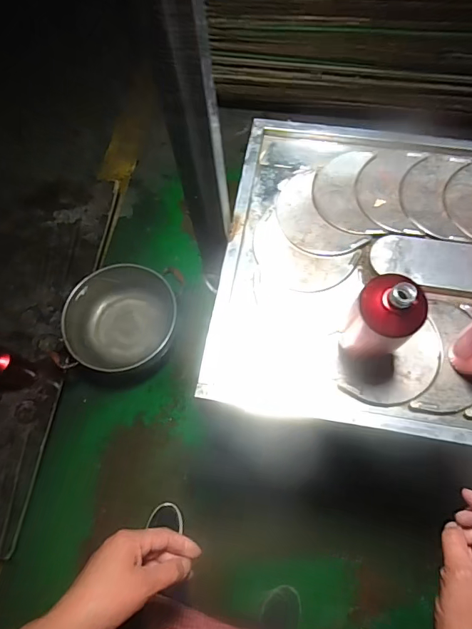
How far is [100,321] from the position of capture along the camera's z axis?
1301mm

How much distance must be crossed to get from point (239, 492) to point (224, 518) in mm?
85

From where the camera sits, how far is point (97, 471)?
4.134ft

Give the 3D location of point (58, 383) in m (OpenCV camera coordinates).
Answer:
(-0.529, 0.205, 1.276)

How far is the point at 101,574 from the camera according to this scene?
1.223ft

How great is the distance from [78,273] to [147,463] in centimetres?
64.9

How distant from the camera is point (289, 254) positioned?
0.715 metres

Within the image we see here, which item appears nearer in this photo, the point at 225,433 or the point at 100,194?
the point at 225,433

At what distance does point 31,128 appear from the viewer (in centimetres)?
148.9

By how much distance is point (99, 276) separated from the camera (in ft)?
4.231

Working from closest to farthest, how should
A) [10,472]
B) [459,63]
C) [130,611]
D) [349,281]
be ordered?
1. [130,611]
2. [349,281]
3. [10,472]
4. [459,63]

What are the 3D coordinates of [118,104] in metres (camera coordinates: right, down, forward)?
(-0.441, -0.789, 1.606)

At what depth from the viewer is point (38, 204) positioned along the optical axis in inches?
59.02

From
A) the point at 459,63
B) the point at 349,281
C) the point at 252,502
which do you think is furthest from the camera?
the point at 459,63

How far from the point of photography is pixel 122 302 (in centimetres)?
135.3

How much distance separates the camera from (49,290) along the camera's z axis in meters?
1.348

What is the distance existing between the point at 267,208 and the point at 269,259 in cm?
9.6

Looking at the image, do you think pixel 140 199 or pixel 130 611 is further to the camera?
pixel 140 199

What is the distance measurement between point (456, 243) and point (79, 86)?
1441 mm

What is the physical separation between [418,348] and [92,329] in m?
0.950

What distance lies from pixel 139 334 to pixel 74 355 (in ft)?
0.678

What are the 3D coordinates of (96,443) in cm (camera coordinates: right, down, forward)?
(-42.1, 38.9, 129.0)

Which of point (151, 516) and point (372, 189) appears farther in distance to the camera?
point (151, 516)
